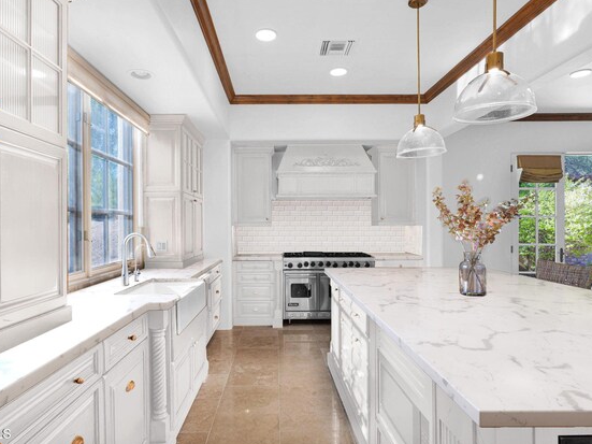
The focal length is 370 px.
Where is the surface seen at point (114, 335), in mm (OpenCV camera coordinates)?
(-806, 505, 1601)

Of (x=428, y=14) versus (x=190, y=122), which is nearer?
(x=428, y=14)

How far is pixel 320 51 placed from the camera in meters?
3.40

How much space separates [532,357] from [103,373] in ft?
5.08

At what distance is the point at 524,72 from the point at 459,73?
935mm

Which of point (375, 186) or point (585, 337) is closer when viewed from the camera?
point (585, 337)

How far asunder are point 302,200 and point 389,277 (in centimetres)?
293

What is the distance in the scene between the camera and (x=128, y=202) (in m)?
3.50

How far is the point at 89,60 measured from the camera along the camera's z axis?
251 centimetres

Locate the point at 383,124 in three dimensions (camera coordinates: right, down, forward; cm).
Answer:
(109, -123, 474)

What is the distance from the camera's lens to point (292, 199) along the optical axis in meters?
5.37

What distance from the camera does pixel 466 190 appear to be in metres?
2.04

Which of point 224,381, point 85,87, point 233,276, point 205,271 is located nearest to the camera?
point 85,87

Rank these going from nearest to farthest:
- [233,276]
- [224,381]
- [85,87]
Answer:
[85,87] < [224,381] < [233,276]

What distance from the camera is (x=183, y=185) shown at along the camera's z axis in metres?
3.80

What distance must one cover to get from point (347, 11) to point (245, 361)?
317cm

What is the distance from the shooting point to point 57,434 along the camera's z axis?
1.16 metres

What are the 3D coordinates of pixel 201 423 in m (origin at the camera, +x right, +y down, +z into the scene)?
(-0.64, 1.36, 2.48)

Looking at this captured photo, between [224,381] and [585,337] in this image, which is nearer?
[585,337]

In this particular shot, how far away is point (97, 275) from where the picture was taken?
2757 mm

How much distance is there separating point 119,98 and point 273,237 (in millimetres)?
3046

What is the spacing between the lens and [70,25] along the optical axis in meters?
2.06

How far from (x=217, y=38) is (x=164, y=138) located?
1149mm
